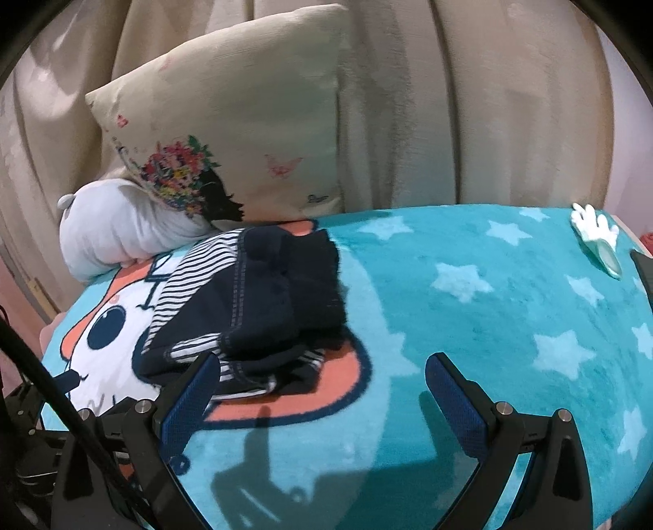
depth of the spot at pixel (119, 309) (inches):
11.4
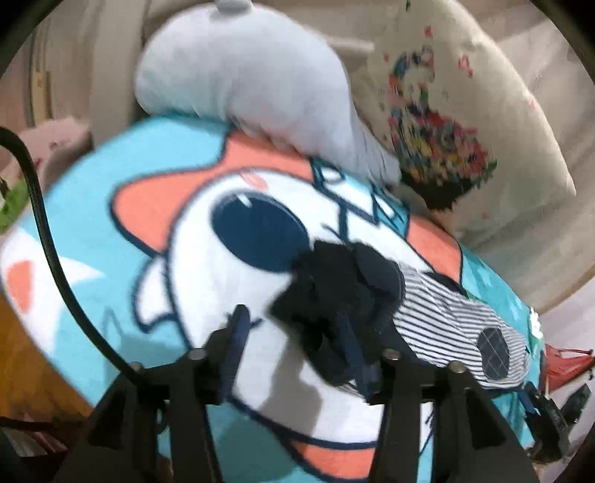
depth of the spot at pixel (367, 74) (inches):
9.0
